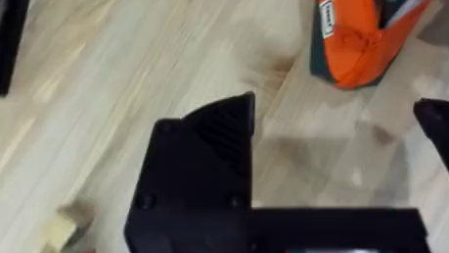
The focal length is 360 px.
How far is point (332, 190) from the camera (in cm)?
36.8
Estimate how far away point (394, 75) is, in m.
0.391
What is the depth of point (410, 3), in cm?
31.3
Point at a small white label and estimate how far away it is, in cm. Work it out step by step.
Location: (327, 7)
Edges: (326, 0), (329, 36)
Size in pixels = √((329 − 326)² + (36 − 0)²) = 36 px
True size ≈ 3.7 cm
Depth = focal length × true size ÷ size in pixels = 360 × 3.7 ÷ 36 = 37.0 cm
